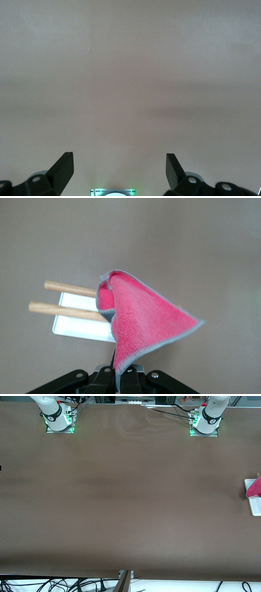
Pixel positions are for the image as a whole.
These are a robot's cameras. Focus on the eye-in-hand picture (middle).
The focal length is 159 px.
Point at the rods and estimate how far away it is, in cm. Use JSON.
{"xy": [61, 309], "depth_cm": 22.6}
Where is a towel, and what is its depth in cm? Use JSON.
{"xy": [138, 320], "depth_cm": 15.6}
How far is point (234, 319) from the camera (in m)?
0.415
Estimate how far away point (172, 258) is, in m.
0.427
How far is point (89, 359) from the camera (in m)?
0.333
